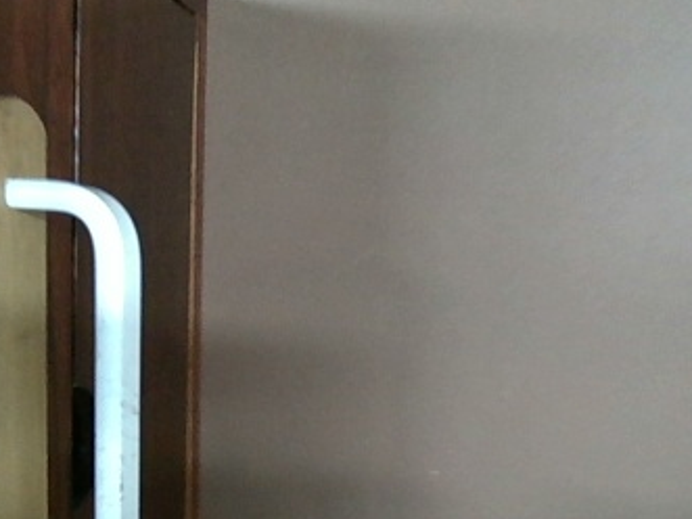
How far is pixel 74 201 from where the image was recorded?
0.692ft

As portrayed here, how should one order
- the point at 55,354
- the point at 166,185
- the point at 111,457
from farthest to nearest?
the point at 166,185, the point at 55,354, the point at 111,457

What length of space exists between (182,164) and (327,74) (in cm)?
7.3

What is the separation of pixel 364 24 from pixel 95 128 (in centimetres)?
13.7

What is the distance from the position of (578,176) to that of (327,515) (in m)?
0.186

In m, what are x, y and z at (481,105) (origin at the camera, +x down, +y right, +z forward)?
(-0.065, 0.058, 0.349)

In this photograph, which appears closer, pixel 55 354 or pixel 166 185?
pixel 55 354

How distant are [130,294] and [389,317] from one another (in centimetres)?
16.3

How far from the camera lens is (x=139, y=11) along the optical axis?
30.1cm

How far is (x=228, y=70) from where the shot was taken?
1.205ft

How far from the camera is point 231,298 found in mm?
369

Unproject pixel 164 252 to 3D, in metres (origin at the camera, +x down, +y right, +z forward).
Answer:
(-0.002, -0.073, 0.332)

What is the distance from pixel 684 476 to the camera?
0.335 m

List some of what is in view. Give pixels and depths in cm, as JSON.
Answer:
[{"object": "handle", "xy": [109, 446], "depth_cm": 20.9}]

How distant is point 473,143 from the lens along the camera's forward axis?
35.0cm

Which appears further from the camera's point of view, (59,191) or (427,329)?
(427,329)

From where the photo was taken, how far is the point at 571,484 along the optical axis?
0.343m

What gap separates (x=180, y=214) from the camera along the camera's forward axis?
0.349 metres
